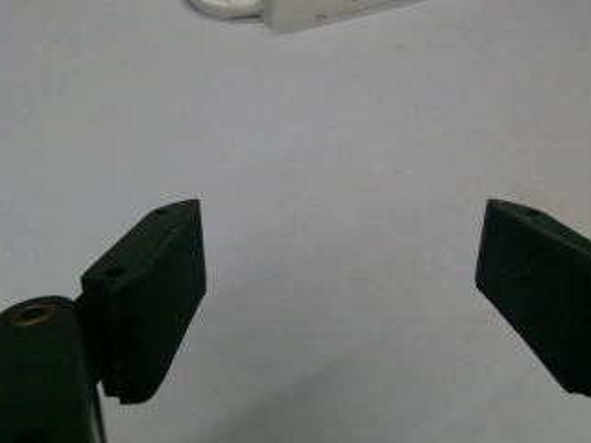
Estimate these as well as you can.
**For the log: distance between the spot at (545, 69) and the spot at (287, 349) (cm)?**
28.0 centimeters.

**Which is at a greater distance from the camera, the spot at (298, 266) or the spot at (510, 119)?**
The spot at (510, 119).

**What's the distance to the spot at (19, 59) from the camera position (cm)?**
23.6 centimeters.

**In this image, is the spot at (455, 24) over 20 centimeters away from the camera? Return a boolean.**
True

**For this image, is the camera closer to the spot at (566, 213) or not, when compared with the spot at (287, 349)? Return a boolean.**
False

